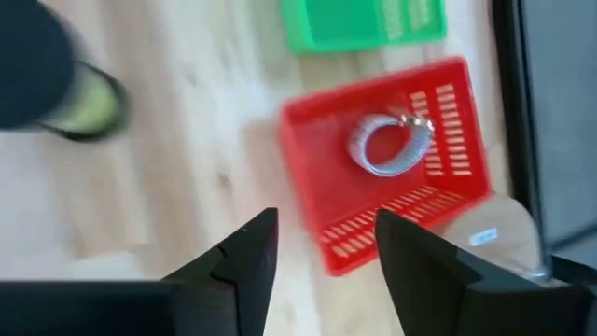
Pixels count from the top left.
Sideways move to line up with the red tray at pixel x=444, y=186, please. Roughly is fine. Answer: To line the gripper up with the red tray at pixel x=444, y=186, it needs to move 12cm to the right.
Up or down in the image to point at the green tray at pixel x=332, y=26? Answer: To point right at the green tray at pixel x=332, y=26, the image-frame shift for the gripper is up.
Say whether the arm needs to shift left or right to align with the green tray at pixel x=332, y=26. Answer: From the hand's current position, the green tray at pixel x=332, y=26 is to the right.
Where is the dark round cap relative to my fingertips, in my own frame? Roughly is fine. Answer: Your fingertips get to the dark round cap if you move the hand 10cm to the left, 6cm up and 1cm forward.
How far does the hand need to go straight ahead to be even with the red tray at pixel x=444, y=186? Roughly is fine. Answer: The gripper's remaining advance to be level with the red tray at pixel x=444, y=186 is 15cm.
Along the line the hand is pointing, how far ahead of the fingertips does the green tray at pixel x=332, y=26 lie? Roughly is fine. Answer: In the pointing direction, the distance still to close between the jaws and the green tray at pixel x=332, y=26 is 18cm.
